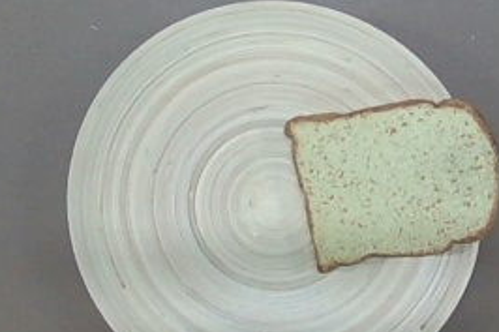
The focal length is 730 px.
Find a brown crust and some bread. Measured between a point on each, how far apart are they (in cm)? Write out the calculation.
Brown crust: at (453, 102), depth ≈ 48.8 cm
Bread: at (398, 181), depth ≈ 50.9 cm
Gap in the image plane ≈ 6.2 cm
Depth gap = 50.9 - 48.8 = 2.1 cm
Distance = √(gap in the image plane² + depth gap²) = √(6.2² + 2.1²) = 6.5 cm
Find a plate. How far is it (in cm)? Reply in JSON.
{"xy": [186, 205], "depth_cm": 54.9}
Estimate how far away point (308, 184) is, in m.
0.53
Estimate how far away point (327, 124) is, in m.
0.51
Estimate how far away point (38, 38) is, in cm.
53.8
